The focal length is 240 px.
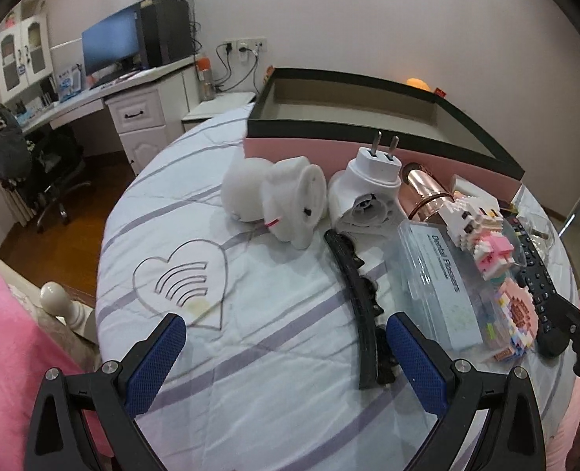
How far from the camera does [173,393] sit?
91 millimetres

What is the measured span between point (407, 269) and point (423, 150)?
99mm

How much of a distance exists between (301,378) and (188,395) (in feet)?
0.186

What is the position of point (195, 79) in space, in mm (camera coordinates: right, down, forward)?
(-504, -854, 1044)

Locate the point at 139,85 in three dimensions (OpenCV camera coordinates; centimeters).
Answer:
(-62.3, -64.2, 72.3)

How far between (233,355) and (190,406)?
0.036 meters

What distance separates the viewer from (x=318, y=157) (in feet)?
0.570

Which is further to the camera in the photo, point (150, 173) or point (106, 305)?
point (150, 173)

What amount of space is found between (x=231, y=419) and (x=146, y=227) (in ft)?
0.473

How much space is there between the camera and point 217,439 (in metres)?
0.078

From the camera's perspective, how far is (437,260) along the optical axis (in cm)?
11.4

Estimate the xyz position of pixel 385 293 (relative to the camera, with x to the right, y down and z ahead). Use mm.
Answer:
(57, 34, 133)

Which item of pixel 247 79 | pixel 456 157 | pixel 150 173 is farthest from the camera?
pixel 247 79

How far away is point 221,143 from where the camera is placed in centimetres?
24.4

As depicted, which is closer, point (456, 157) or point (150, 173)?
point (456, 157)

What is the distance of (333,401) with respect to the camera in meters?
0.093

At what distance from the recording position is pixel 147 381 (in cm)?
6.5

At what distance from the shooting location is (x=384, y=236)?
0.163 m

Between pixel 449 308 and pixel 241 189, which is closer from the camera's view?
pixel 449 308

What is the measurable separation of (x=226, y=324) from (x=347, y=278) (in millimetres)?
71

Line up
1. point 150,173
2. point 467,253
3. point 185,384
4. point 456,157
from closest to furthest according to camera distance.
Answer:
point 185,384, point 467,253, point 456,157, point 150,173

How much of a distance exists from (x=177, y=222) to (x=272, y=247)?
0.075 metres

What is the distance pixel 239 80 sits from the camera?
3.884ft
